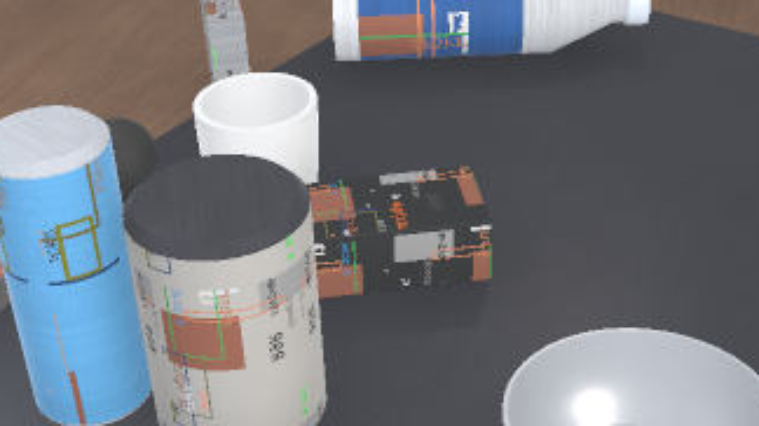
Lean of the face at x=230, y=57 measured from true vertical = 0°
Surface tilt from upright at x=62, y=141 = 89°
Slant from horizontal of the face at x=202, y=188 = 0°
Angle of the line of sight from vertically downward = 57°
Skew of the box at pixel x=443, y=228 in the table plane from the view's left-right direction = 8°
